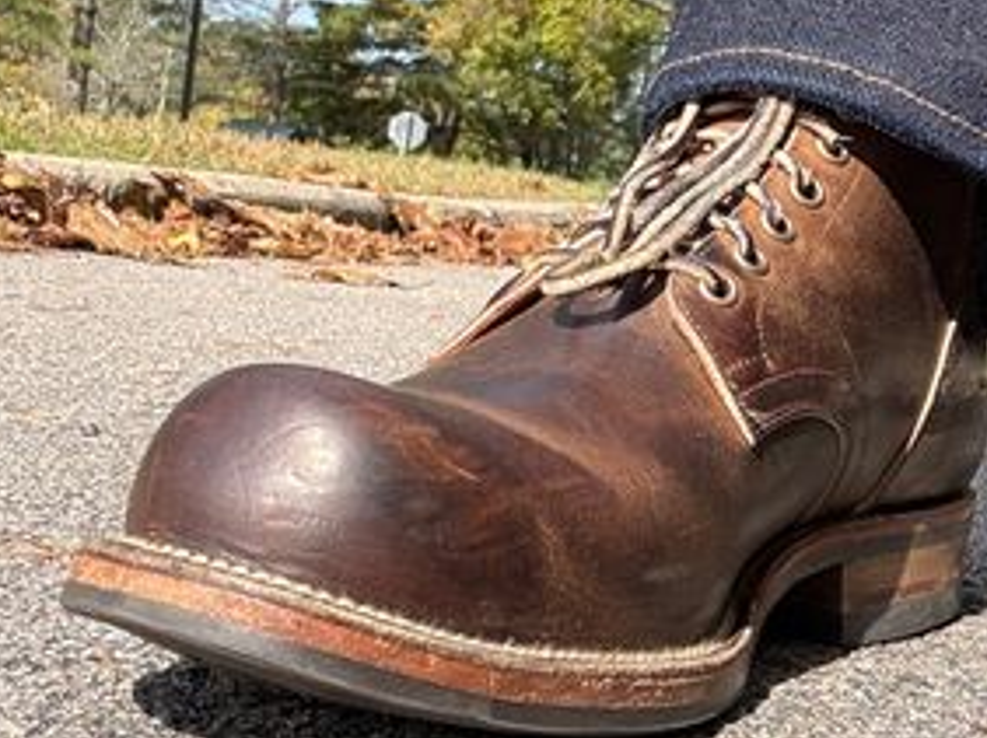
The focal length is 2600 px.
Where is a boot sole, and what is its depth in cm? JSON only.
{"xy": [526, 680], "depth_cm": 66.1}
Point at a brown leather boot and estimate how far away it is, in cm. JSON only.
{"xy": [603, 456], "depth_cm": 69.5}
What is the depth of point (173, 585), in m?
0.635
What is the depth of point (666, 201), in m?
0.758
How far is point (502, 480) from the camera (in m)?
0.669
